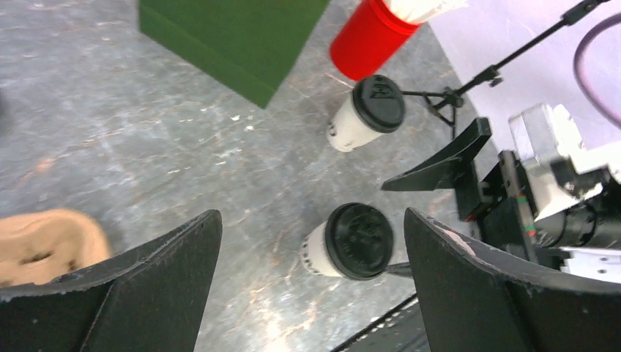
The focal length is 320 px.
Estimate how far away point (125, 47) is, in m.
0.432
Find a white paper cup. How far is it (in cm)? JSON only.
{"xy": [369, 115], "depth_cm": 43.6}
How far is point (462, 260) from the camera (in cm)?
8.9
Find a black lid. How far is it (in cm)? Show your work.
Pixel: (359, 230)
Edges: (359, 203), (359, 279)
Apparent size = 279 - 203 = 76 px
Actual size ≈ 8.4 cm
Depth = focal length · actual size / apparent size = 320 · 8.4 / 76 = 35.4 cm
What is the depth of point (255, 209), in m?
0.436
